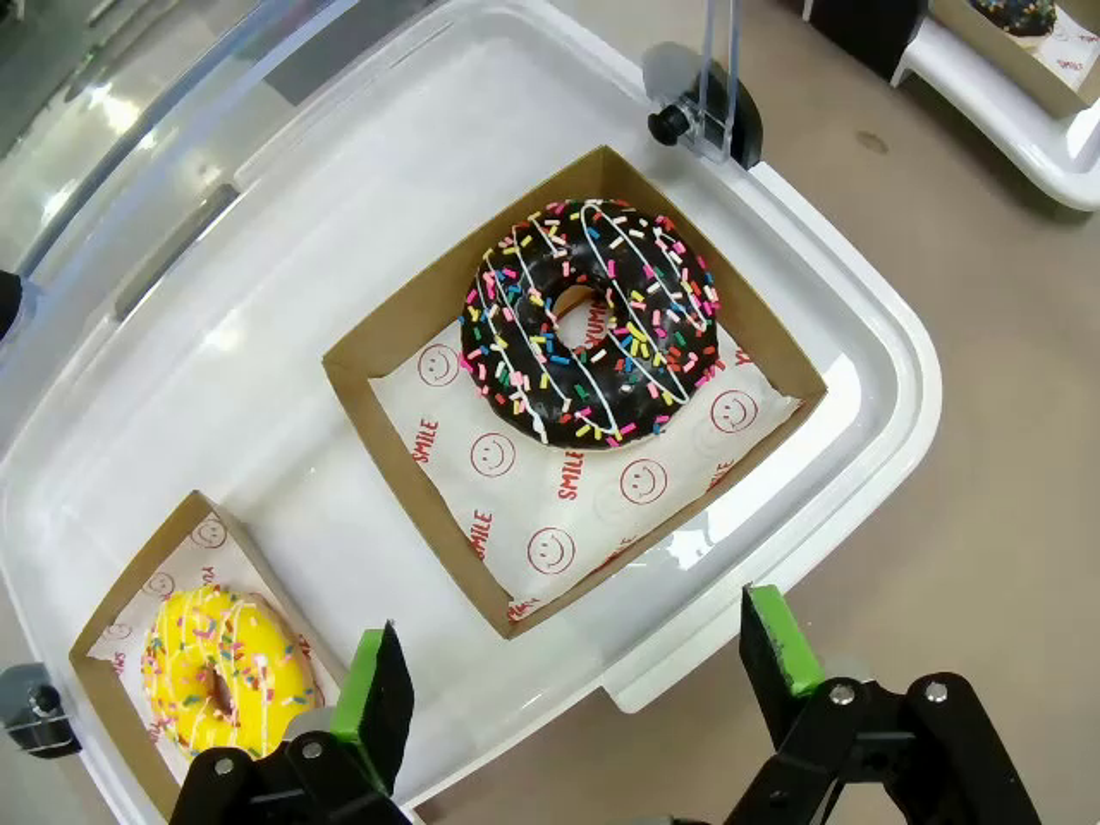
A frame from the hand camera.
The sprinkled chocolate donut at column 602, row 396 sits 20.6 cm from the camera.
The yellow donut at column 212, row 635 appears at a camera distance of 22.1 cm.
The physical width of the sprinkled chocolate donut at column 602, row 396 comes out to 8.8 cm.
The cardboard tray at column 105, row 691 is at a depth of 24.4 cm.
The vector from the cardboard box at column 425, row 305 to the cardboard tray at column 105, row 691 has a length of 26.2 cm.
